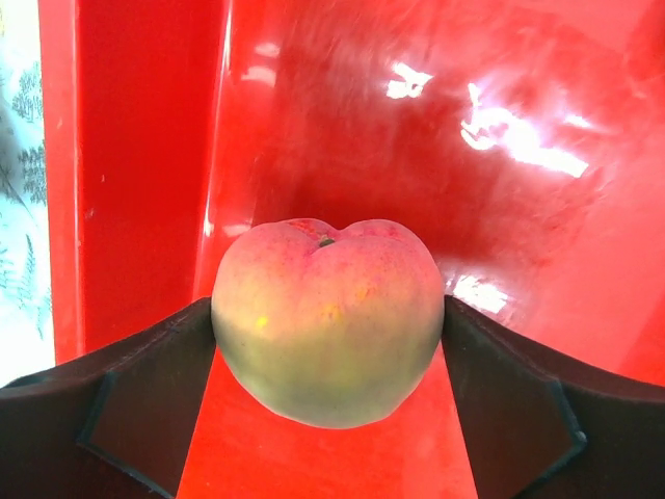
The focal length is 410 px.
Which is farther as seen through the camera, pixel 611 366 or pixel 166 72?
pixel 611 366

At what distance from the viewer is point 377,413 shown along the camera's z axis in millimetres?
127

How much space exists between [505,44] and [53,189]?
0.559ft

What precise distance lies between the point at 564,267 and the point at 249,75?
162mm

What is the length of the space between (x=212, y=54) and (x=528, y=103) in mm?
133

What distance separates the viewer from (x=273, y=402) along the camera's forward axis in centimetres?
12.6

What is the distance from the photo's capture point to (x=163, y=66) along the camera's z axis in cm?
15.1

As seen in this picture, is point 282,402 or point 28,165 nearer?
point 282,402

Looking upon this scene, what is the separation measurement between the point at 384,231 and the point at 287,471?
0.193 m

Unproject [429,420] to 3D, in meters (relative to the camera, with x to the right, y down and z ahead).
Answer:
(0.052, 0.090, 0.220)

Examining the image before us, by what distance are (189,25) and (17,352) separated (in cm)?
26.2

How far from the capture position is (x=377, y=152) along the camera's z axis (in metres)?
0.179

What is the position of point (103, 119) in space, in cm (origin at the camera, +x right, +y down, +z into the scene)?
(-7.5, -4.4, 13.3)

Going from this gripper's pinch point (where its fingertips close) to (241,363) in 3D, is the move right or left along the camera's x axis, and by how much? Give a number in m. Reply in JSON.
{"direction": "left", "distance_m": 0.027}

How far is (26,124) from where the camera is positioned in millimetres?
219

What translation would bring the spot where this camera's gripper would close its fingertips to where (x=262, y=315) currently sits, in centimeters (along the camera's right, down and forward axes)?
(-1.9, -0.1, -3.0)

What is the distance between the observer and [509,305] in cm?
18.8

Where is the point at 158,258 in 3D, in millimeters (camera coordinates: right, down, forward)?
(-79, 2, 185)

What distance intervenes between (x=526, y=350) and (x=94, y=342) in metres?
0.157

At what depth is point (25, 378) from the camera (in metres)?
0.075

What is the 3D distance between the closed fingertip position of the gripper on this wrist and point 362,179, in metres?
0.065

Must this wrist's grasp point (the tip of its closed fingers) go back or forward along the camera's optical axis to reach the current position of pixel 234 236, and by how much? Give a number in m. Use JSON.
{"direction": "forward", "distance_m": 0.060}

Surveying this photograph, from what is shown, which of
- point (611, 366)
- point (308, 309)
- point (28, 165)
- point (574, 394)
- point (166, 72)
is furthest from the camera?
point (28, 165)

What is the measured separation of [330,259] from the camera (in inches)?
4.83

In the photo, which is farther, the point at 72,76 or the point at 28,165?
the point at 28,165

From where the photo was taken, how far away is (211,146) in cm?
19.4

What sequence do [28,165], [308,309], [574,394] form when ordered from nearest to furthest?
[574,394] < [308,309] < [28,165]
